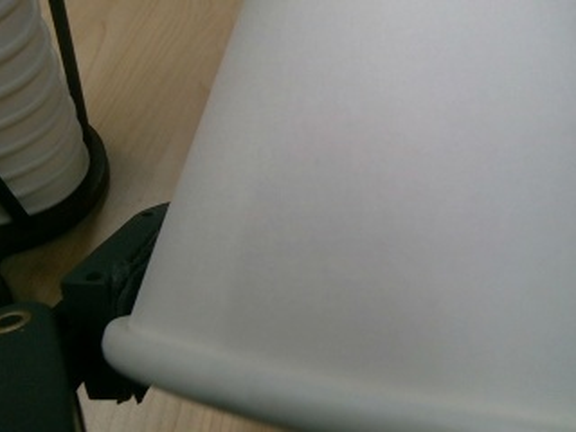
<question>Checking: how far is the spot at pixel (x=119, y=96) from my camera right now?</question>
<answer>28.9 centimeters.</answer>
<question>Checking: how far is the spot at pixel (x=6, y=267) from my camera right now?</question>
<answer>20.2 centimeters.</answer>
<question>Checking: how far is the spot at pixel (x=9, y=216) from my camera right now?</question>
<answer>19.6 centimeters.</answer>
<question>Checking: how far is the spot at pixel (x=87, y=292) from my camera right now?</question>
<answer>6.8 centimeters.</answer>
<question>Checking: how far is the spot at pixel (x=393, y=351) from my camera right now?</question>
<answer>5.7 centimeters.</answer>
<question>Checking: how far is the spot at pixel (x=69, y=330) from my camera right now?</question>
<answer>6.8 centimeters.</answer>
